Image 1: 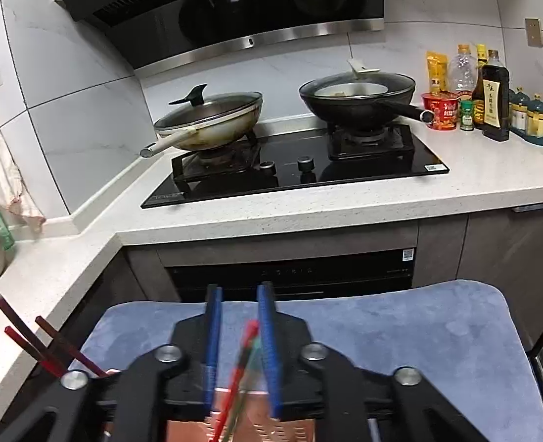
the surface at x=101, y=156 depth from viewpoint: 81.1cm.
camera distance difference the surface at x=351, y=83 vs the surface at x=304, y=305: 36.8cm.
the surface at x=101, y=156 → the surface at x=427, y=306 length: 91.1cm.
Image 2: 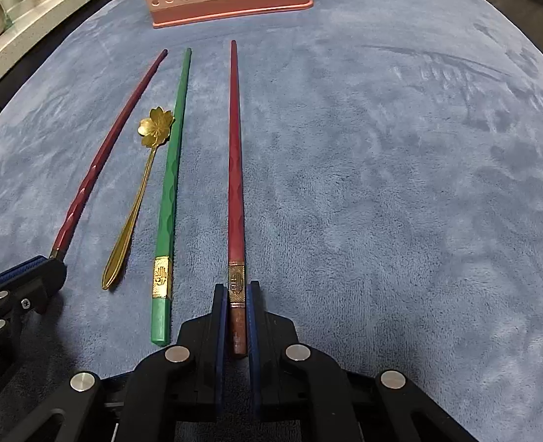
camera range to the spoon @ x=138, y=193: 16.2cm.
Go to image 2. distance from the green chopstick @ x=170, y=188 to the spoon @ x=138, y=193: 2.3cm.
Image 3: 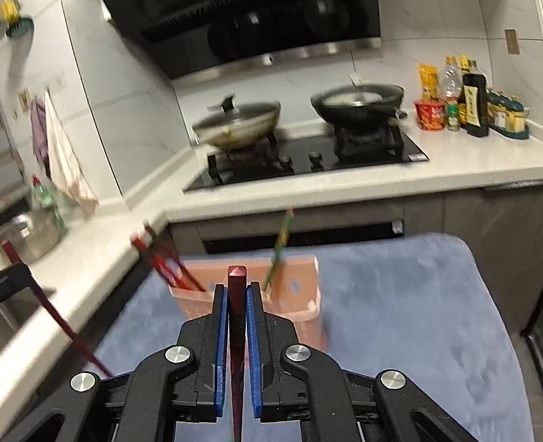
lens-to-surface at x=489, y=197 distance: 70.1cm.
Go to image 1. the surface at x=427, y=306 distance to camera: 39.7cm.
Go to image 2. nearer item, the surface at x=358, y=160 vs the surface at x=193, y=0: The surface at x=358, y=160.
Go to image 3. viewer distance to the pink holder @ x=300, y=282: 39.7cm.
